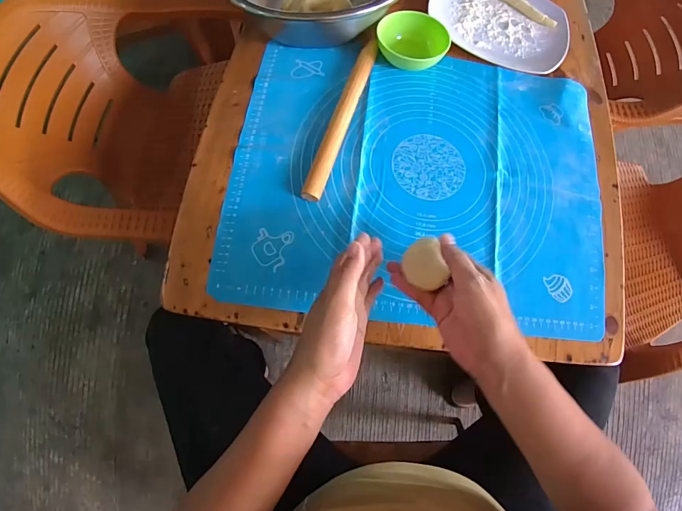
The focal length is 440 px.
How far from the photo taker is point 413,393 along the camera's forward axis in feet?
3.399

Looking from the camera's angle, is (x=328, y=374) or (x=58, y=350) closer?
(x=328, y=374)

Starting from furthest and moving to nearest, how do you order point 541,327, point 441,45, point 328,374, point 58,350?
point 58,350 > point 441,45 > point 541,327 > point 328,374

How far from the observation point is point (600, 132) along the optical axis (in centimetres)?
56.6

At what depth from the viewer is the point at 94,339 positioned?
41.62 inches

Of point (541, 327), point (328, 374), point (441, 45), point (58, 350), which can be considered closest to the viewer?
point (328, 374)

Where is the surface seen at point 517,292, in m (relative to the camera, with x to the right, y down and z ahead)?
(0.212, 0.043, 0.499)

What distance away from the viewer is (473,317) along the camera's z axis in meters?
0.365

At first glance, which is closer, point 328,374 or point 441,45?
point 328,374

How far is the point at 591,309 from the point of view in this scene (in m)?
0.490

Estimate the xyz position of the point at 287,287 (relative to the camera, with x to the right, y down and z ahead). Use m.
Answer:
(-0.061, 0.036, 0.497)

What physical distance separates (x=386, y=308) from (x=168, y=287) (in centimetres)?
25.9

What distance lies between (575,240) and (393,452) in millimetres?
399

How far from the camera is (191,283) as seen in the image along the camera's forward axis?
0.497 metres

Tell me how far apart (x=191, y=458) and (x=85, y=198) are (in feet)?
3.258

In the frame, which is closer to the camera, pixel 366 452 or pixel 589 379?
pixel 589 379

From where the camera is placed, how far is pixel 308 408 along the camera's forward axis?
35.4 cm

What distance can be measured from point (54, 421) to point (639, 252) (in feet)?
5.257

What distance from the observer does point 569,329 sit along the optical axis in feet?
1.590

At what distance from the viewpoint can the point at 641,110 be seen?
701 millimetres

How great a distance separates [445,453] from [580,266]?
322 millimetres

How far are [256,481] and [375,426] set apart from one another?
72.7cm

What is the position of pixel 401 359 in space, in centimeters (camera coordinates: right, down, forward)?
(14.8, 25.6, 105.3)
